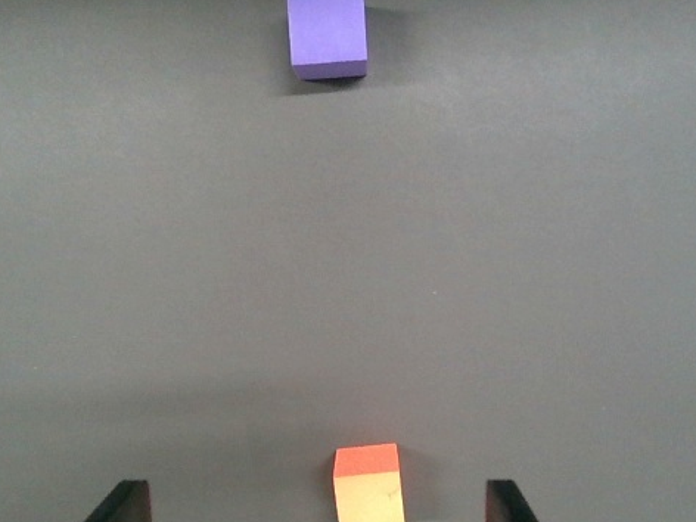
Point (109, 336) appears at a camera distance of 22.1 inches.
From the lens, point (559, 497) is about 22.2 inches away.
Point (106, 34) sits 20.9 inches from the camera.
From point (282, 25) to point (24, 146) it is 10.6 inches.
Measured from the camera, point (139, 129) is 21.2 inches away.
